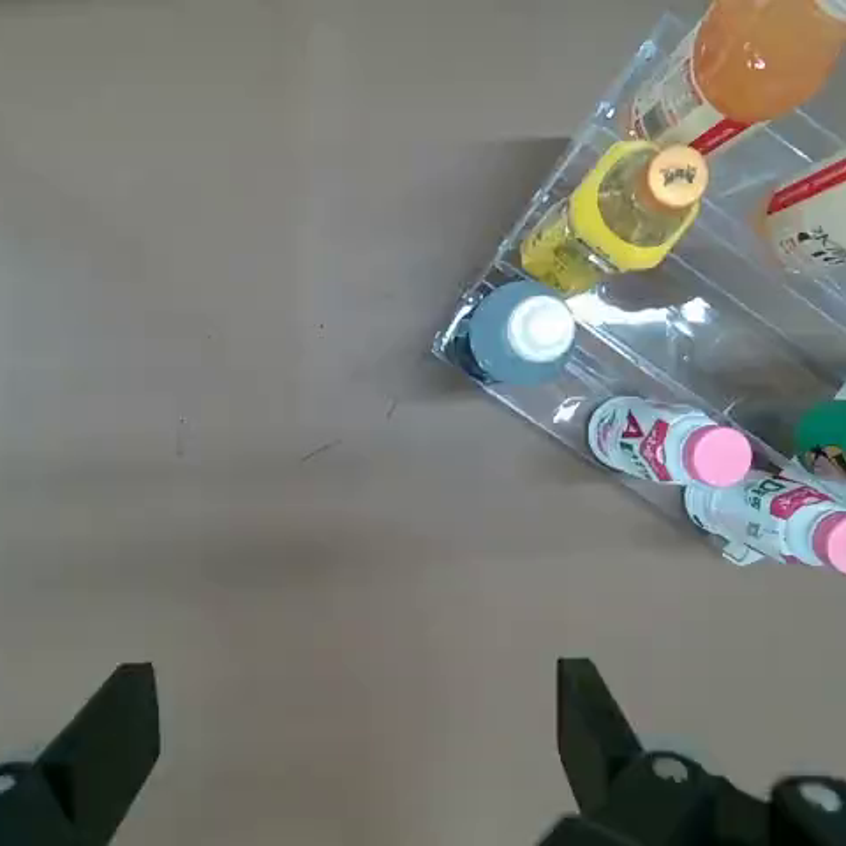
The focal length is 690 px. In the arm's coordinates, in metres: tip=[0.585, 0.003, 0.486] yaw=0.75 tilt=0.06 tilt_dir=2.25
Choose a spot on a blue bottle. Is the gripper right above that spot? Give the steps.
Blue bottle: pixel (517, 335)
Going straight down, the gripper lands at: (391, 455)
Error right in the image ~ 0.079 m
Error up in the image ~ 0.093 m
Image right, in the arm's axes = (cos(yaw), sin(yaw)) = (cos(0.75), sin(0.75)) = (0.732, 0.682)
Image up, in the arm's axes = (-sin(yaw), cos(yaw)) = (-0.682, 0.732)
Move = error right * image right + error up * image up = 0.079 * (0.732, 0.682) + 0.093 * (-0.682, 0.732) = (-0.006, 0.122) m
New position = tip + move = (0.585, 0.003) + (-0.006, 0.122) = (0.579, 0.125) m
Distance to move = sqrt((-0.006)**2 + 0.122**2) = 0.122 m
Lined up (within 0.02 m)? 0.122 >= 0.02, so no
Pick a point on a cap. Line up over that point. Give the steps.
Cap: pixel (718, 450)
Going straight down, the gripper lands at: (391, 455)
Error right in the image ~ 0.212 m
Error up in the image ~ 0.021 m
Image right, in the arm's axes = (cos(yaw), sin(yaw)) = (cos(0.75), sin(0.75)) = (0.732, 0.682)
Image up, in the arm's axes = (-sin(yaw), cos(yaw)) = (-0.682, 0.732)
Move = error right * image right + error up * image up = 0.212 * (0.732, 0.682) + 0.021 * (-0.682, 0.732) = (0.141, 0.160) m
New position = tip + move = (0.585, 0.003) + (0.141, 0.160) = (0.726, 0.163) m
Distance to move = sqrt(0.141**2 + 0.160**2) = 0.213 m
Already lined up (within 0.02 m)? 0.213 >= 0.02, so no
